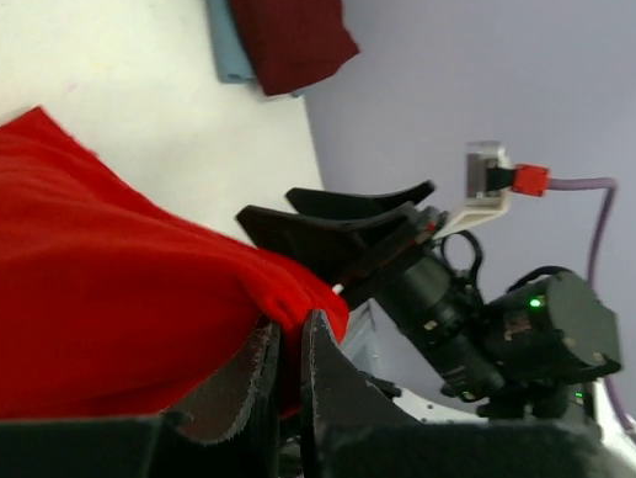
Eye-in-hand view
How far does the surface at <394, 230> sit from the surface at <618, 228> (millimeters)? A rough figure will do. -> 503 millimeters.
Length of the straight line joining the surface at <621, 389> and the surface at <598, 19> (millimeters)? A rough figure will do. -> 520 millimeters.
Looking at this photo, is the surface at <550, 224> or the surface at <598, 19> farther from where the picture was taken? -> The surface at <550, 224>.
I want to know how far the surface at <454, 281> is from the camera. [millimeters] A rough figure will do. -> 333 millimeters.
